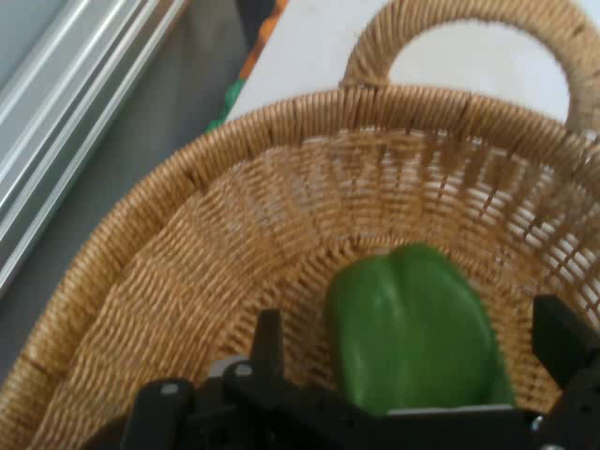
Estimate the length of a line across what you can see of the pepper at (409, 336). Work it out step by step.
True span: about 6.2 cm
Edges: (331, 357), (488, 317)
Span in the image = sqrt((488 - 331)^2 + (357 - 317)^2) = 162 px
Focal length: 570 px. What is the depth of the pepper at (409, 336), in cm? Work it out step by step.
Depth = focal length * true span / span in the image = 570 * 6.2 / 162 = 21.8 cm
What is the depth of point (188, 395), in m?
0.120
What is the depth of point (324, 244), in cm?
29.2
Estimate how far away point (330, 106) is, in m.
0.272
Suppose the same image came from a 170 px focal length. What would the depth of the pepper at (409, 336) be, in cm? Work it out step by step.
Depth = focal length * true span / span in the image = 170 * 6.2 / 162 = 6.5 cm
